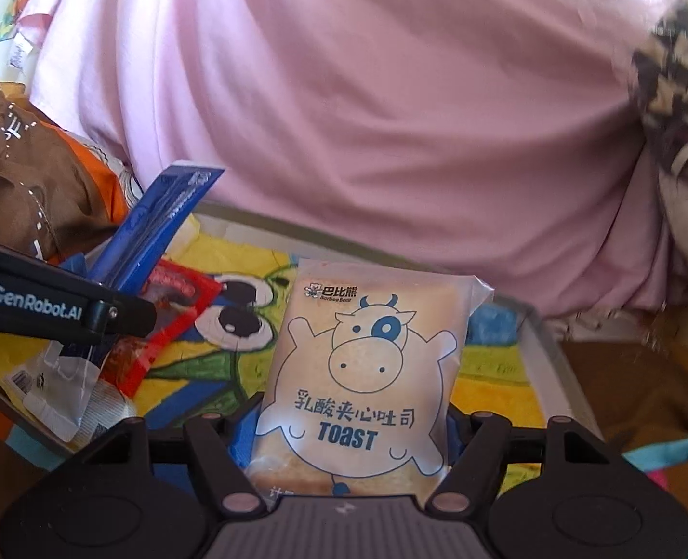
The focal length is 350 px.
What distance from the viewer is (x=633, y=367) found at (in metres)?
0.22

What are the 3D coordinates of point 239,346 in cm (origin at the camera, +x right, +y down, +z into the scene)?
(-6.6, 4.2, 21.6)

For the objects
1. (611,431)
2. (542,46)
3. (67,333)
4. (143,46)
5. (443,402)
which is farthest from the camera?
(542,46)

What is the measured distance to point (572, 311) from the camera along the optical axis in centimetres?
33.3

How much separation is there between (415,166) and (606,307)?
0.853 ft

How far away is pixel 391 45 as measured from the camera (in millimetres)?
308

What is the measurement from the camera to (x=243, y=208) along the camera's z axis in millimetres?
317

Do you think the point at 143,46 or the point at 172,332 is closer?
the point at 172,332

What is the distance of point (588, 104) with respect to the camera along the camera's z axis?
0.993 ft

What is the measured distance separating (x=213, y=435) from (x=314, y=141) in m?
0.29

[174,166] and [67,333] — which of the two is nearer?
[67,333]

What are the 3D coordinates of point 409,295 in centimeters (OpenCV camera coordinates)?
(2.5, 0.6, 13.4)

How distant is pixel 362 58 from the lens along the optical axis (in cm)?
30.5

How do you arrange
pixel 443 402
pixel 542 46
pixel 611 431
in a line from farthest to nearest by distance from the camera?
pixel 542 46
pixel 611 431
pixel 443 402

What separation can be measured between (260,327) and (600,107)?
0.43m

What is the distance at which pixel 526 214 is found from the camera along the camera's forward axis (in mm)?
332

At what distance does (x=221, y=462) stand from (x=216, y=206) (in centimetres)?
28.7

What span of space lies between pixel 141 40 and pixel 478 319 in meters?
0.45

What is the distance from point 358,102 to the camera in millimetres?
313

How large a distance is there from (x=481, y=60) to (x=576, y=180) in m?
0.17

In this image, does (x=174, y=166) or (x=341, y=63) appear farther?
(x=341, y=63)

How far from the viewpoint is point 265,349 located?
22.0 centimetres

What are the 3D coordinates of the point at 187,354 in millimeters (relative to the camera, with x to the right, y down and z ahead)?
(-95, 44, 197)
